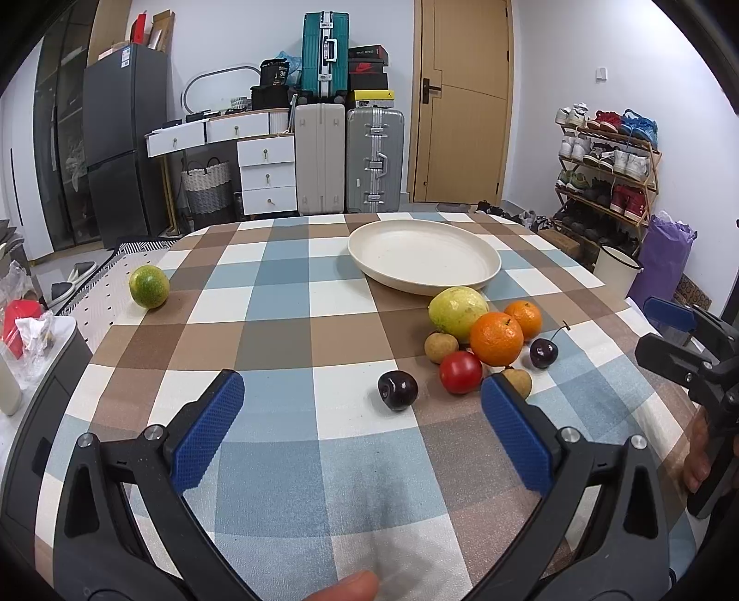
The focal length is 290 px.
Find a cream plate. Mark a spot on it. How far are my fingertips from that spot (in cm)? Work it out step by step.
Where the fingertips would meet: pixel (361, 364), depth ≈ 13.1 cm
Cream plate: pixel (409, 255), depth ≈ 44.3 cm
Forward = object depth − fingertip depth = 44.3 − 13.1 = 31.2 cm
Right of the fingertips ≈ 7.5 cm
Down from the fingertips ≈ -9.0 cm
Straight-line distance = √(forward² + right² + down²) = √(31.2² + 7.5² + (-9.0)²) = 33.3 cm
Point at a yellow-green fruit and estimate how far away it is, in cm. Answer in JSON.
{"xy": [455, 307], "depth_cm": 26.7}
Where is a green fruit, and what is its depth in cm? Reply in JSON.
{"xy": [150, 285], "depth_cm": 29.6}
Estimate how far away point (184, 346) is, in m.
0.270
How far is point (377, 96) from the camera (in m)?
1.729
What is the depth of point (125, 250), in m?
1.694
